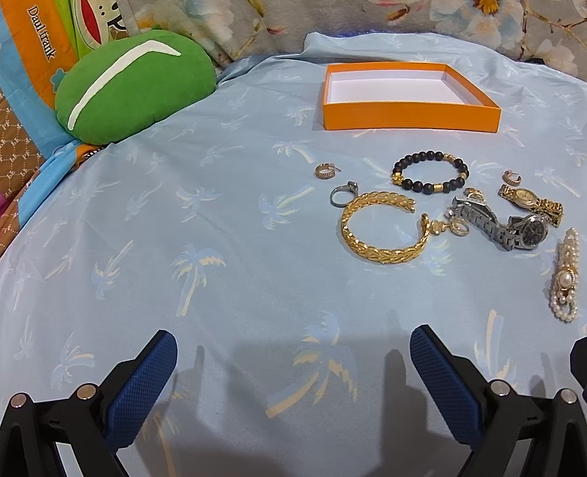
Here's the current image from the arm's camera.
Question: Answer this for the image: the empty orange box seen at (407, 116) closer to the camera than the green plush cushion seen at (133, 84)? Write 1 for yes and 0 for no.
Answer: 1

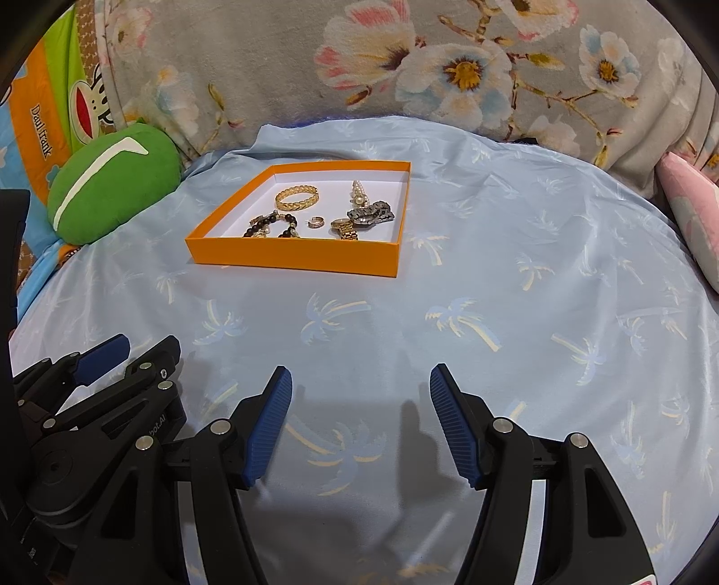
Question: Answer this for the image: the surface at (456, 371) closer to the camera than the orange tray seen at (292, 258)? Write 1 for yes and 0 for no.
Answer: 1

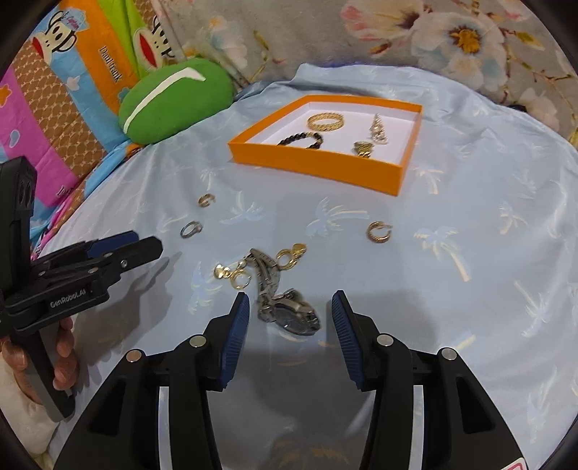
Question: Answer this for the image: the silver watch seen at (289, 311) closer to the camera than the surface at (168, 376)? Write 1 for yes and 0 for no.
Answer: 0

